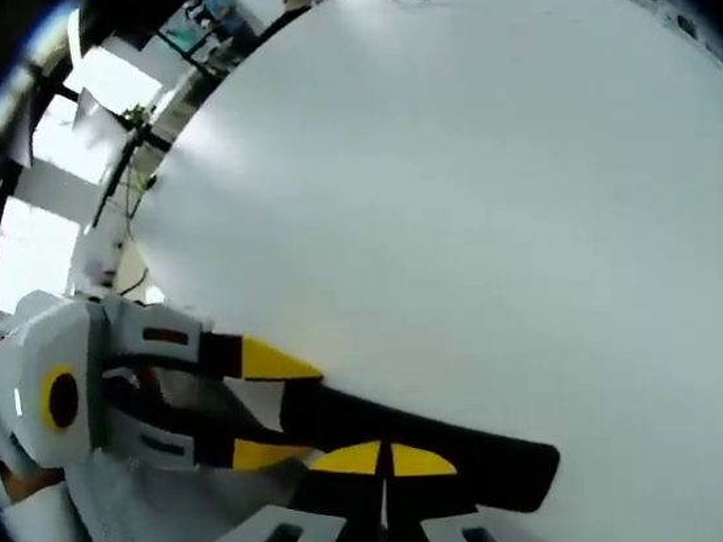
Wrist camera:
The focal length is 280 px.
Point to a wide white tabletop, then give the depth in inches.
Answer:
(484, 196), 5.9 in
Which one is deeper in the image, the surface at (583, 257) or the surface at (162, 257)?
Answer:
surface at (162, 257)
